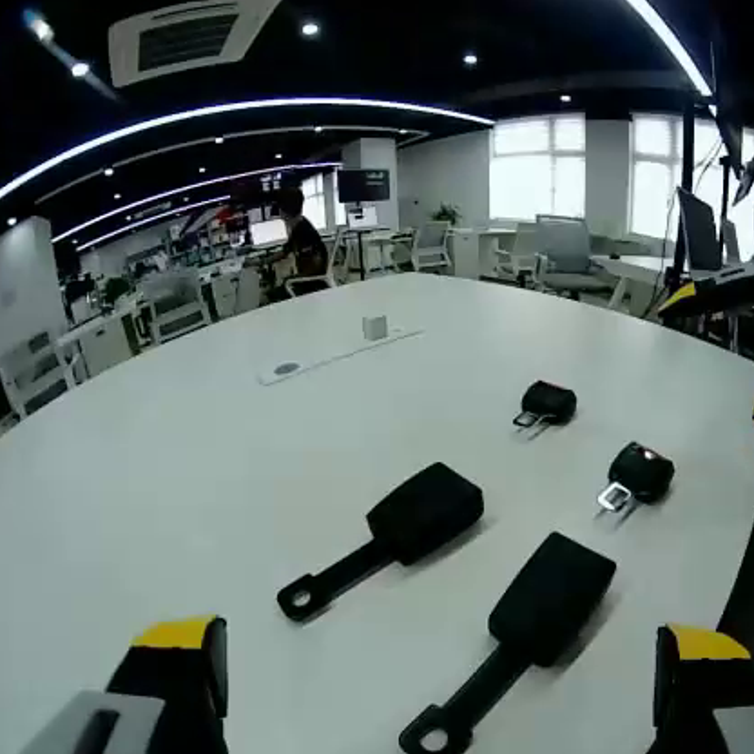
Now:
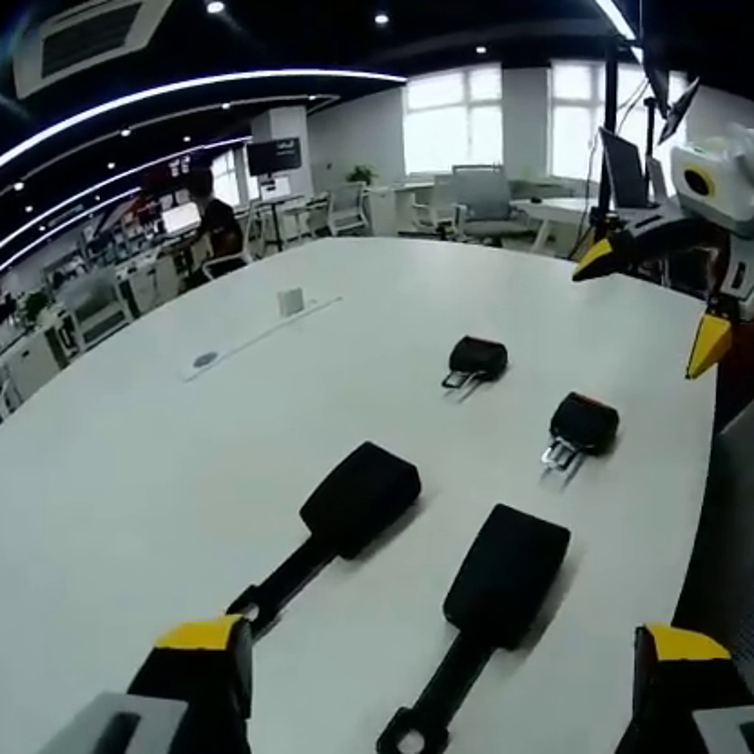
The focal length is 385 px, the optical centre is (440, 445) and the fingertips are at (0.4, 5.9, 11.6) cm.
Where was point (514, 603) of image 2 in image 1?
[554, 623]
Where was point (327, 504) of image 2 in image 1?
[392, 513]
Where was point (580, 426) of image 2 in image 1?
[637, 474]
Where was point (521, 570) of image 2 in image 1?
[565, 594]
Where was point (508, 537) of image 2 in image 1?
[558, 562]
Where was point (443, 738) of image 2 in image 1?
[466, 739]
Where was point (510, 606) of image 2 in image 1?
[550, 626]
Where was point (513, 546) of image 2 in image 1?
[562, 571]
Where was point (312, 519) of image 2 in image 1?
[376, 524]
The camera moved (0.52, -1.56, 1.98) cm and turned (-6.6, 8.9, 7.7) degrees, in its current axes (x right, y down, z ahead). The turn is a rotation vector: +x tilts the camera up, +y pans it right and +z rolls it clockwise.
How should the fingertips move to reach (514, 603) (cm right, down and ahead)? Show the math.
Same point in image 1: (554, 623)
Lens distortion: too large to triangulate
Estimated depth ≈ 18.4 cm
Right of the camera ≈ 3.8 cm
Down from the camera ≈ 8.1 cm
From the fingertips = (right, down, depth) − fingertips = (3.8, 8.1, 18.4) − (0.4, 5.9, 11.6) = (3.4, 2.2, 6.8) cm
Between the fingers? no
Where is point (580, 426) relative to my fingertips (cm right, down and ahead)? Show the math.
Same point in image 1: (637, 474)
Lens distortion: large, but it mostly cancels out here
Corrected for the turn = (637, 474) rotated by (6.6, -8.9, -7.7) degrees = (566, 408)
Shift in y = 408 − 426 = -18 px
Pixels from centre = 408 − 445 = -37 px
Depth = (focal length × move down − pixels from centre × move ahead) ÷ shift = (385 × (-1.56) − (-37) × 1.98) ÷ (-18) = (-600.6 − (-73.26)) ÷ (-18) = -527.34 ÷ (-18) = 29.3 cm
Right of the camera ≈ 11.2 cm
Down from the camera ≈ -1.5 cm
From the fingertips = (right, down, depth) − fingertips = (11.2, -1.5, 29.3) − (0.4, 5.9, 11.6) = (10.8, -7.4, 17.7) cm
Between the fingers? no
